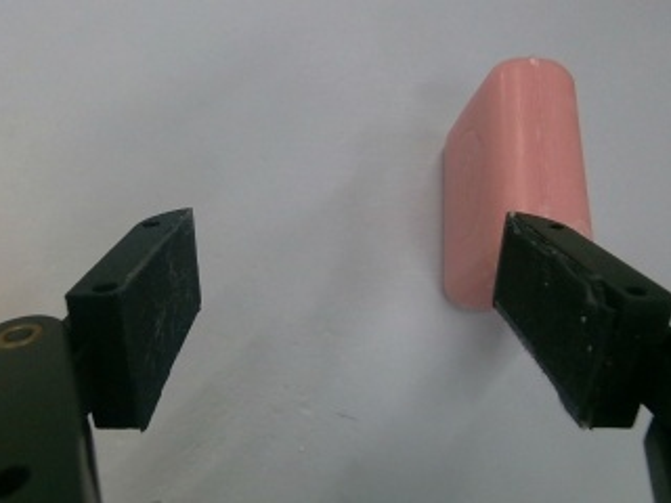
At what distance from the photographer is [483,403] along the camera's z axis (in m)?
0.163

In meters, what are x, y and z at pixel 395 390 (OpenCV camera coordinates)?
(0.021, 0.049, 0.161)

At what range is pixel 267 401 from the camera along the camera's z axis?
0.154 meters

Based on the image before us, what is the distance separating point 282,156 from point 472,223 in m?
0.083

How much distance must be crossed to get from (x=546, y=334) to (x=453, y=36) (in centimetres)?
17.8

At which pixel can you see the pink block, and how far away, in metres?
(516, 158), 0.138 metres

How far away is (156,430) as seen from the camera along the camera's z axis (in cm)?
14.7

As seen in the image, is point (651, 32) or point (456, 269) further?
point (651, 32)

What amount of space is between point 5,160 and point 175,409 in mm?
119

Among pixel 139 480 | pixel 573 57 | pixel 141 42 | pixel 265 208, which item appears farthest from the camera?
pixel 573 57

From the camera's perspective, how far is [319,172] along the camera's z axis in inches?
7.38

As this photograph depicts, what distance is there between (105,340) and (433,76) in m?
0.188

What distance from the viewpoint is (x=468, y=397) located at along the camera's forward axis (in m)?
0.163

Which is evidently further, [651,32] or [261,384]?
[651,32]

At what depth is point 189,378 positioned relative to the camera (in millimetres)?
154

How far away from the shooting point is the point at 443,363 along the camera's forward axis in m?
0.166

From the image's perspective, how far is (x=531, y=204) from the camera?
132 millimetres

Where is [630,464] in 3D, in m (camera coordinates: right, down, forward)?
(0.103, 0.074, 0.162)
